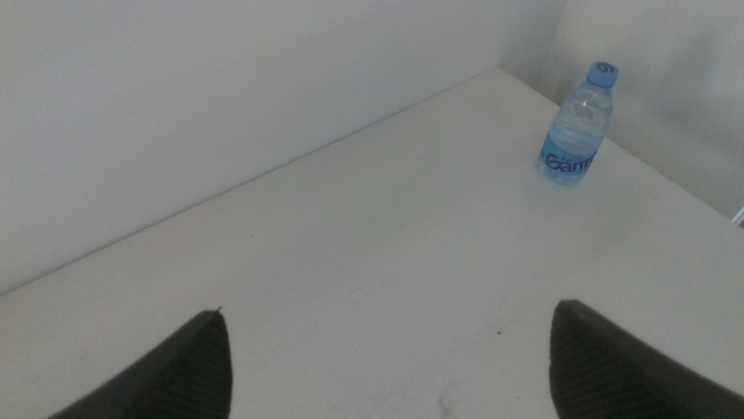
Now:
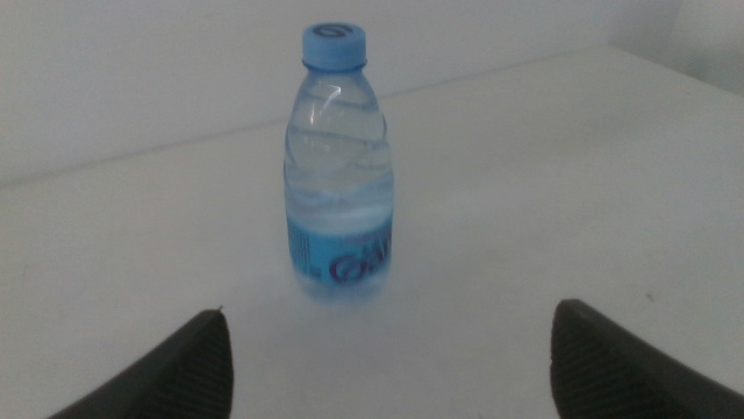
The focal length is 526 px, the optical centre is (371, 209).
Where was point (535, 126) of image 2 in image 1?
[438, 173]
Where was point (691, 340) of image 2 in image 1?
[525, 367]
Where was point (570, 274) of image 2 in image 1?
[457, 321]
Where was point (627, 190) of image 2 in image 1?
[499, 238]
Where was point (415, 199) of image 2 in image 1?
[352, 264]
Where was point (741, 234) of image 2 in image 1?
[569, 273]
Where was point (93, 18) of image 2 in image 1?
[91, 166]
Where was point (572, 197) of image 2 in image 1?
[462, 248]
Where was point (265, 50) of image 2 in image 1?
[224, 149]
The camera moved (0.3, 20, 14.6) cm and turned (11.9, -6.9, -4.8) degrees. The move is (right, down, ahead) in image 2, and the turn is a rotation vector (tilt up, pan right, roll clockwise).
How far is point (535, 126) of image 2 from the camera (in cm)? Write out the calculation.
In image 1: (438, 173)
Lens distortion: small
With the camera's turn undone = (438, 173) rotated by (-11.9, 6.9, 4.8) degrees = (503, 292)
Shift in y = 292 - 126 = 166 px
Pixels from centre = 292 - 209 = 83 px
Depth = (focal length · move down - pixels from centre · move ahead) / shift = (526 · 20 - 83 · 14.6) / 166 = (10520 - 1211.8) / 166 = 9308.2 / 166 = 56.1 cm
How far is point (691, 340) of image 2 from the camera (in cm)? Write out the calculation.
In image 1: (525, 367)
Lens distortion: small
With the camera's turn undone = (525, 367) rotated by (-11.9, 6.9, 4.8) degrees = (595, 524)
Shift in y = 524 - 340 = 184 px
Pixels from centre = 524 - 209 = 315 px
Depth = (focal length · move down - pixels from centre · move ahead) / shift = (526 · 20 - 315 · 14.6) / 184 = (10520 - 4599) / 184 = 5921 / 184 = 32.2 cm
